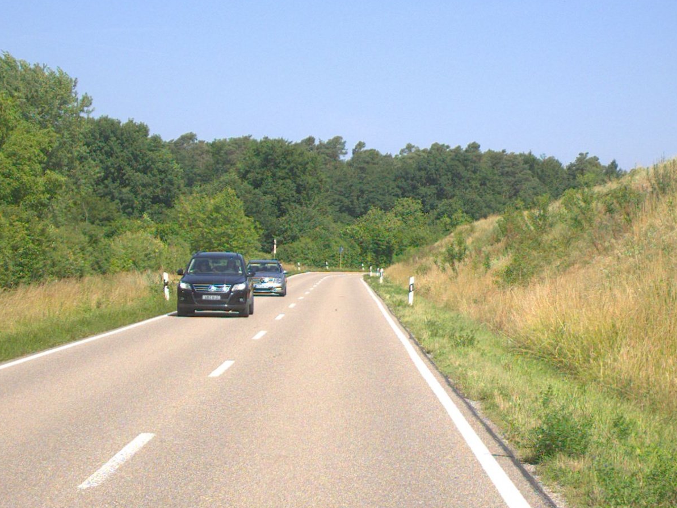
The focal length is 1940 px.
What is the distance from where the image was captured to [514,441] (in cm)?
1584

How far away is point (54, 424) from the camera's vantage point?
55.5ft

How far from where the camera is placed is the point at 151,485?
12.7 m

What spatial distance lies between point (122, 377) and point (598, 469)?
10.7 m

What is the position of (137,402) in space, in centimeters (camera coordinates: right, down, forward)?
(-200, 146, 1938)

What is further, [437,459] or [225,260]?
[225,260]

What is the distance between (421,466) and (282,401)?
5.95m

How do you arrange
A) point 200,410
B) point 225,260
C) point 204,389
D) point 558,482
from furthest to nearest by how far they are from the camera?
point 225,260
point 204,389
point 200,410
point 558,482

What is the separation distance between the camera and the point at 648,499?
38.0 ft

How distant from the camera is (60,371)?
24088 mm

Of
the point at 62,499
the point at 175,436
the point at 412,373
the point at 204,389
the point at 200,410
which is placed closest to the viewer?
the point at 62,499

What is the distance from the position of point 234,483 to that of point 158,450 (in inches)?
90.8

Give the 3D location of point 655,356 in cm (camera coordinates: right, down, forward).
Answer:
(359, 115, 2200)

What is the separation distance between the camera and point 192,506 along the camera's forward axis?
461 inches

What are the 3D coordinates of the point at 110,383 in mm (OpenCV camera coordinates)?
(-2564, 1452, 21962)

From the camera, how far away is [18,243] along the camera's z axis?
74.9 m

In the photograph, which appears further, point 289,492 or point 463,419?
point 463,419

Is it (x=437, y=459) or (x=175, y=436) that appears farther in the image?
(x=175, y=436)

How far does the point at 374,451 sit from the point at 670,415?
3.85 m

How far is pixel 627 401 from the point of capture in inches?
753

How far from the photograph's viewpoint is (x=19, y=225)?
7509cm

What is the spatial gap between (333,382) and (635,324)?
5210 mm

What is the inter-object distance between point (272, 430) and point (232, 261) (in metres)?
32.8
